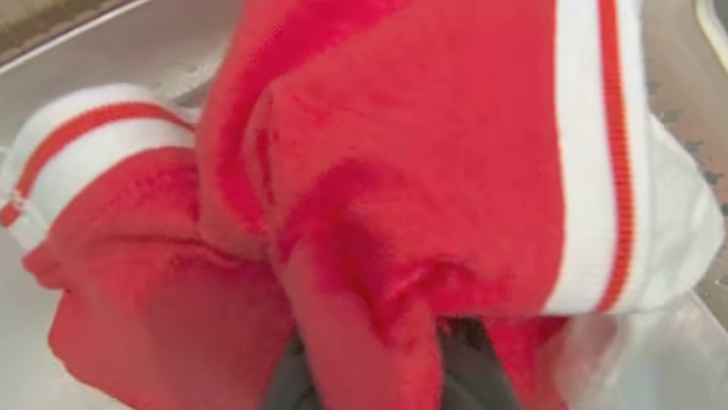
**Question:** what is distance between the spot at pixel (9, 121) and the spot at pixel (201, 54)
(Unit: mm) Roughly is fine.
**Answer:** 52

**Question:** Depth estimate for the spot at pixel (661, 93), please. (Unit: mm) Roughly is fine.
**Answer:** 217

**Question:** ok so the spot at pixel (655, 367) and the spot at pixel (687, 4), which one is further away from the camera in this shot
**Answer:** spot at pixel (655, 367)

**Question:** In the actual world, the spot at pixel (687, 4) is how far from the spot at pixel (661, 93) (mm)? Roughly is fine.
**Answer:** 33

**Question:** Looking at this photo, is the spot at pixel (9, 121) farther from the camera than the spot at pixel (9, 346)? True or false?
**Answer:** false

**Question:** The spot at pixel (162, 9) is how far from the spot at pixel (655, 367) (mm)? Roughly is fine.
**Answer:** 210

**Question:** Is the separation between the spot at pixel (201, 54) and the camera under 400 mm? True or false?
**Answer:** true

